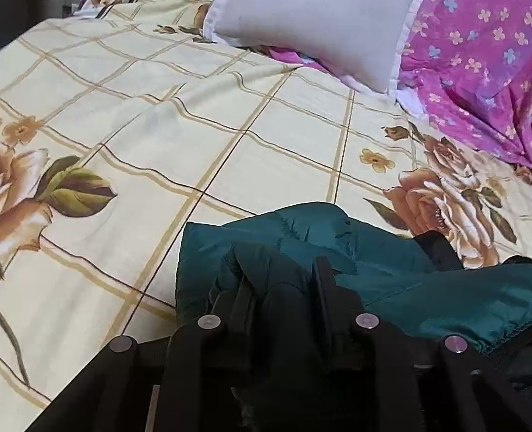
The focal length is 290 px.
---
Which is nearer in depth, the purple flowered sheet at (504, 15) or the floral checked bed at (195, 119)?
the floral checked bed
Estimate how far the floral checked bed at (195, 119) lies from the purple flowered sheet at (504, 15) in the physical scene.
around 83.5 centimeters
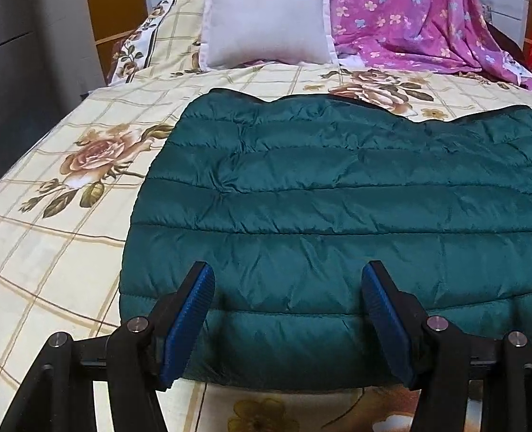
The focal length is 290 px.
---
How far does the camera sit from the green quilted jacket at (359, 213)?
around 16.3 centimeters
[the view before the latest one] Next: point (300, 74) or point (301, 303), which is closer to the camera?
point (301, 303)
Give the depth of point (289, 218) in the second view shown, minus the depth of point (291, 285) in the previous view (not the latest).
5.7 centimeters
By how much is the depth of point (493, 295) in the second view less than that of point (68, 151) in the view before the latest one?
9.8 centimeters
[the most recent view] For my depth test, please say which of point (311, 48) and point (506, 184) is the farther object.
point (311, 48)
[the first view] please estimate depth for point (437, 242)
around 22.7 centimeters
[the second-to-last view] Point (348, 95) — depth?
around 42.5 centimeters
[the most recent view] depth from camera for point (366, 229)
around 15.7 centimeters
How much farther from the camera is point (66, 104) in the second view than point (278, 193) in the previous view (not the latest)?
110.9 centimeters
